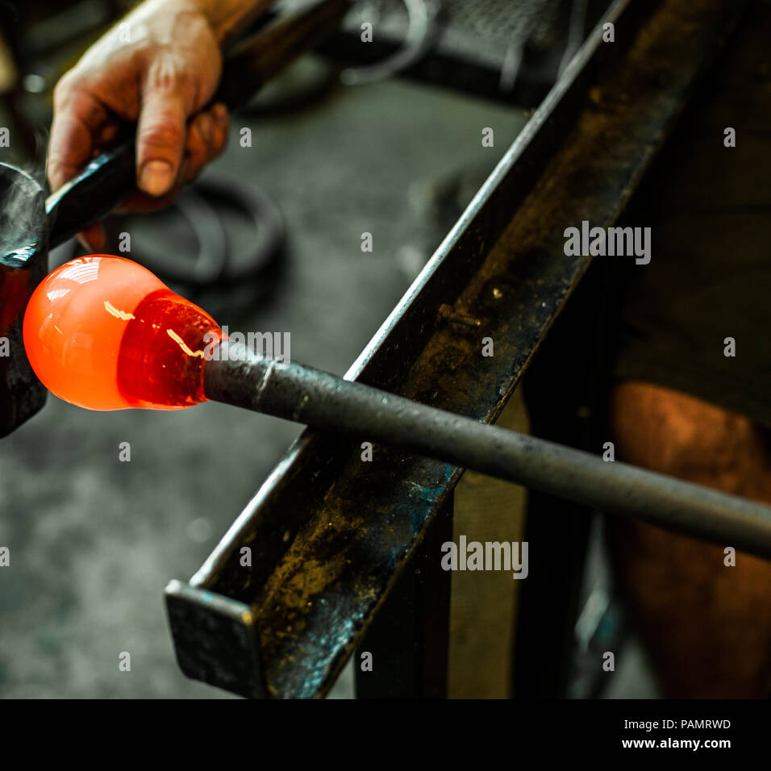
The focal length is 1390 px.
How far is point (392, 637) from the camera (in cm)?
66.1
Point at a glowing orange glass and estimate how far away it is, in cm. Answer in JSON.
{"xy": [116, 338], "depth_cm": 59.1}
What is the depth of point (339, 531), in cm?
58.8
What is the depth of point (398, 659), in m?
0.670
